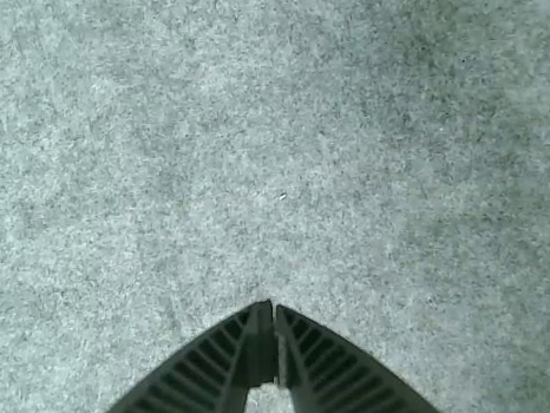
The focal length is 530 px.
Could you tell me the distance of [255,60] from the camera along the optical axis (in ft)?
0.810

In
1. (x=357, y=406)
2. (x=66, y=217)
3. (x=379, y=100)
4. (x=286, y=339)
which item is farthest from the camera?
(x=66, y=217)

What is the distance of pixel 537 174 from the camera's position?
0.769ft

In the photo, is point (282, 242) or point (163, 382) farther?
point (282, 242)

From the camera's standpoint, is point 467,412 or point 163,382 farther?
point 467,412

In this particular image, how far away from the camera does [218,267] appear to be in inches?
10.16

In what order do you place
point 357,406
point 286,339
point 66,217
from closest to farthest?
point 357,406 < point 286,339 < point 66,217

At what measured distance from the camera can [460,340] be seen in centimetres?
24.5

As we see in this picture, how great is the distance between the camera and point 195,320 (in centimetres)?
26.2

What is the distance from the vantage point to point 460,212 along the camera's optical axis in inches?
9.46

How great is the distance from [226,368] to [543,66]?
0.199 meters

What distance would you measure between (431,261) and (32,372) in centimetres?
20.6

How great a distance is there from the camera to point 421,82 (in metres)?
0.237

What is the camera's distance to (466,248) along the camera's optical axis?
0.241 metres

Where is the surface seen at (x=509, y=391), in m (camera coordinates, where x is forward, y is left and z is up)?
(0.244, -0.111, -0.087)

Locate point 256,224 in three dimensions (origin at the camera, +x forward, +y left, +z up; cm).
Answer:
(25.4, 0.9, -0.9)

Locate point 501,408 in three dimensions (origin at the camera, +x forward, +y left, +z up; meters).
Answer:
(0.245, -0.107, -0.096)

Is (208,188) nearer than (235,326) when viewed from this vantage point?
No

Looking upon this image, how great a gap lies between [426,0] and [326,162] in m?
0.083

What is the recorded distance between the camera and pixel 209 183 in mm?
254

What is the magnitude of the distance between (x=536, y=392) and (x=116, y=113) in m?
0.237

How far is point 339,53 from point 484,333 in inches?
5.74

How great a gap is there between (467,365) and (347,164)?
4.36 inches
